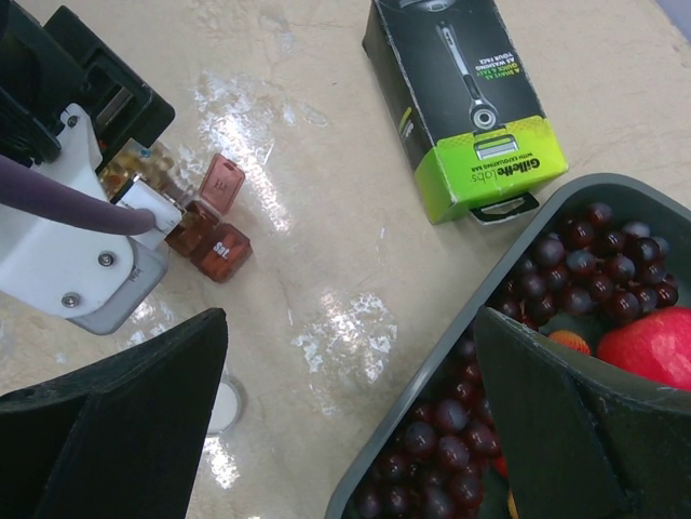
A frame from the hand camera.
(1) How far off are the gripper fingertips from the lid @ 224,178? No need to be exact. Say it as you would aloud.
Solution: Eight inches.
